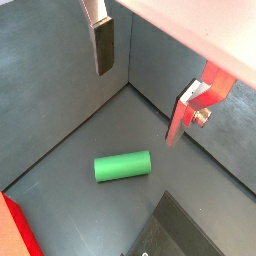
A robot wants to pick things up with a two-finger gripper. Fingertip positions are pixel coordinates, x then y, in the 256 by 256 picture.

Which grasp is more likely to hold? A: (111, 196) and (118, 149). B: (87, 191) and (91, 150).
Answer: A

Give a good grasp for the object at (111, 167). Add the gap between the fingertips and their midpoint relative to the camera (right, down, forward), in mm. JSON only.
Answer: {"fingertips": [[119, 147], [121, 197]], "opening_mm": 77, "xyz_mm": [-9, 59, 297]}

